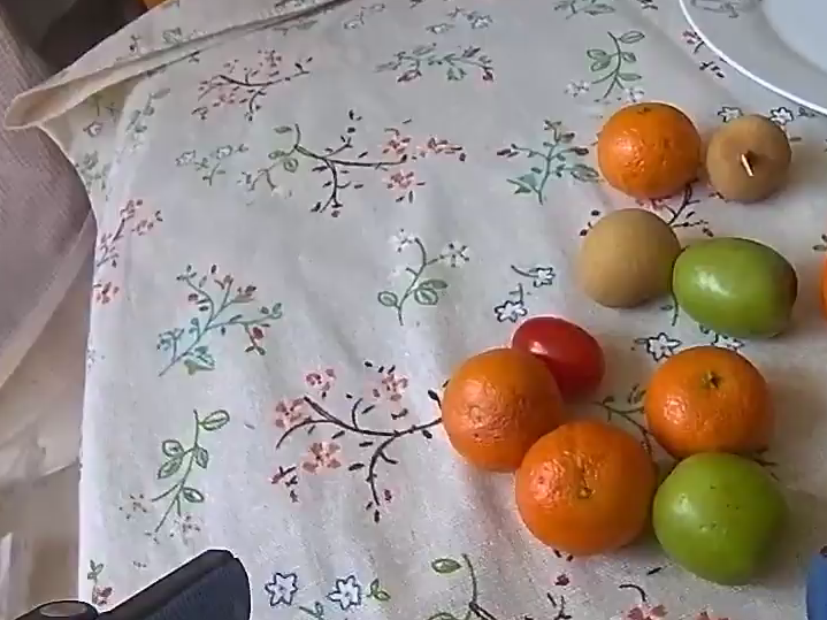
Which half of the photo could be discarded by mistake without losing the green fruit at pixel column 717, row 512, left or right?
left
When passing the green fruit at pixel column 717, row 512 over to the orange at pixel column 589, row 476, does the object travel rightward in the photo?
no
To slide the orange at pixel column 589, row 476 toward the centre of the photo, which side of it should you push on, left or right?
right
